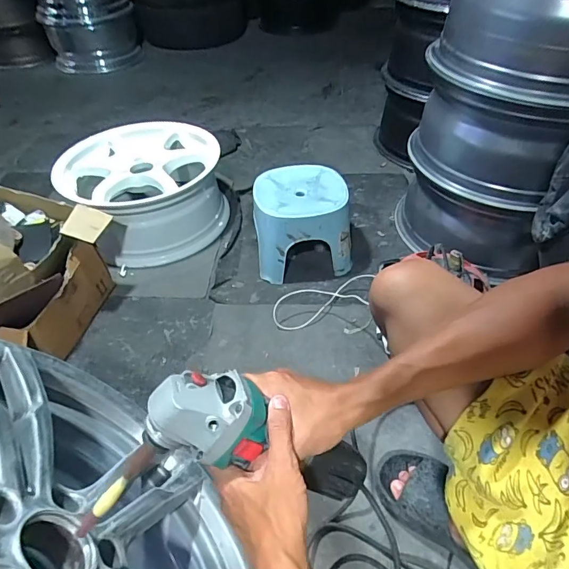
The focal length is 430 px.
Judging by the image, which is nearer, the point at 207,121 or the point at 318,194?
the point at 318,194

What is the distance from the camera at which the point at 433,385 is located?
0.414 meters

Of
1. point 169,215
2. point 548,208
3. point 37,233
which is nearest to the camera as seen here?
point 548,208

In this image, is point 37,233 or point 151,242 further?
point 151,242

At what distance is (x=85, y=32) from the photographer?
226.6 centimetres

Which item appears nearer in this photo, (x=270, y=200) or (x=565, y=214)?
(x=565, y=214)

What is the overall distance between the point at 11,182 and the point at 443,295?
1.669 m

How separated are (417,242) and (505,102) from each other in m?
0.432

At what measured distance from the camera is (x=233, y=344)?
3.142 feet

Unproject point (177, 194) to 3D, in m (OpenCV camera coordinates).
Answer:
(-0.268, -0.226, 1.073)

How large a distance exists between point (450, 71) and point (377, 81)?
120.0 cm

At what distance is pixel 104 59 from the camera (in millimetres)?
2428

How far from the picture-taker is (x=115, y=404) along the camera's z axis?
59.9 centimetres

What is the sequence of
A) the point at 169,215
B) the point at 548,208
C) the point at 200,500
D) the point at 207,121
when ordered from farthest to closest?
the point at 207,121 → the point at 169,215 → the point at 548,208 → the point at 200,500

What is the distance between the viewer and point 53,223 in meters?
1.015

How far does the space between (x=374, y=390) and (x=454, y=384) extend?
0.081 metres

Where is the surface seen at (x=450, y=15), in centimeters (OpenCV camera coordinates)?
(33.2, -53.7, 82.4)

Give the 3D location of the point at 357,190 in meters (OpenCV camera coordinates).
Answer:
(0.233, -0.303, 1.352)

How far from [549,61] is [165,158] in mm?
943

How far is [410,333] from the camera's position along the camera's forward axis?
0.466 metres

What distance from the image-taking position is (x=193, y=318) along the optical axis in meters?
1.024

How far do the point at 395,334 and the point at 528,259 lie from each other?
2.318 feet

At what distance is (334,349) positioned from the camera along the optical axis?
0.926 meters
